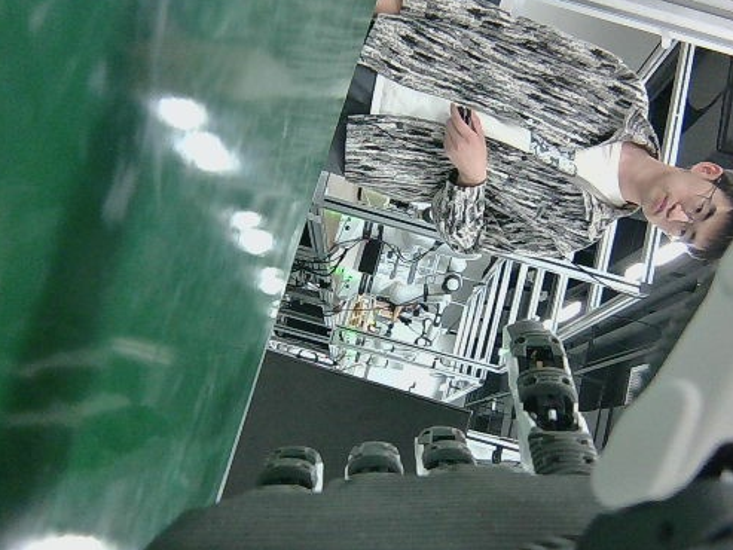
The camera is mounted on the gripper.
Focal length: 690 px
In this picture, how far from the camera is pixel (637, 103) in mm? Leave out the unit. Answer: 1517
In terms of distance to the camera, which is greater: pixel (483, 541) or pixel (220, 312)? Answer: pixel (220, 312)
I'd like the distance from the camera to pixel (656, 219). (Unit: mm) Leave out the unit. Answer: 1548
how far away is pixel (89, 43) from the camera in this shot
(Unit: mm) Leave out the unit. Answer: 89
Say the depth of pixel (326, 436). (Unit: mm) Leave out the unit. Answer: 575
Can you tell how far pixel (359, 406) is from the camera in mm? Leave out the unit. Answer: 572
